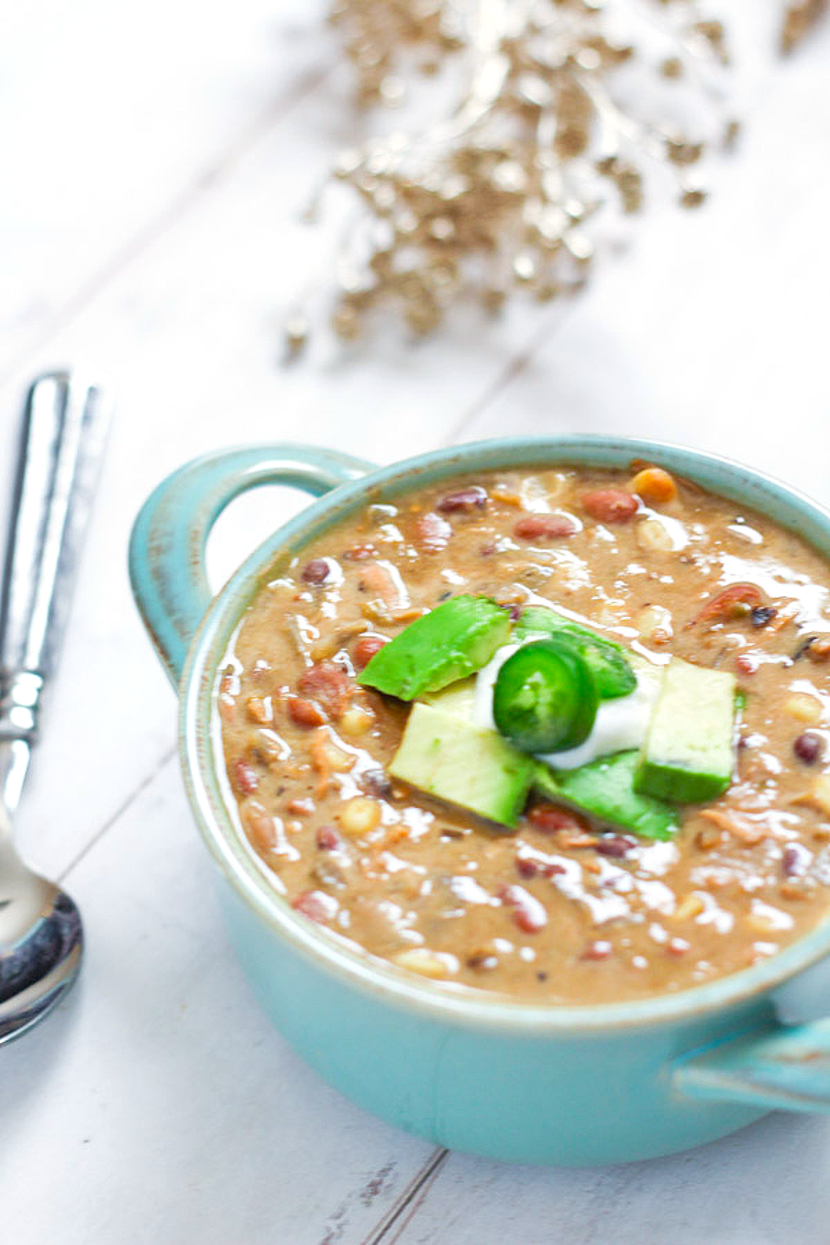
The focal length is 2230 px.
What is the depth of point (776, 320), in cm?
55.6
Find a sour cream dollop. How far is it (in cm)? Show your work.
Location: (607, 720)
Edge pixels: (475, 696), (649, 720)
Apparent size = sqrt((649 - 475)**2 + (720 - 696)**2) = 176 px
Physical size ~ 3.0 cm
Distance from the camera = focal length * physical size / apparent size = 2230 * 3.0 / 176 = 38.0 cm
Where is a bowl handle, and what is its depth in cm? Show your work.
Location: (194, 522)
Edge pixels: (139, 607), (291, 444)
Apparent size = sqrt((291 - 139)**2 + (607 - 444)**2) = 223 px
Physical size ~ 4.3 cm
Distance from the camera = focal length * physical size / apparent size = 2230 * 4.3 / 223 = 43.0 cm
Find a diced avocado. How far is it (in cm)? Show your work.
Location: (439, 648)
Edge pixels: (367, 686), (506, 612)
Apparent size = sqrt((506 - 367)**2 + (686 - 612)**2) = 157 px
Physical size ~ 2.8 cm
Distance from the camera = focal length * physical size / apparent size = 2230 * 2.8 / 157 = 39.8 cm
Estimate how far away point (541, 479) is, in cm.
44.1
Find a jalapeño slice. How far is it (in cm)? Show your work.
Location: (545, 697)
Edge pixels: (541, 751), (549, 639)
Apparent size = sqrt((549 - 541)**2 + (751 - 639)**2) = 112 px
Physical size ~ 1.9 cm
Distance from the camera = focal length * physical size / apparent size = 2230 * 1.9 / 112 = 37.8 cm
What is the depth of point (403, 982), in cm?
35.1
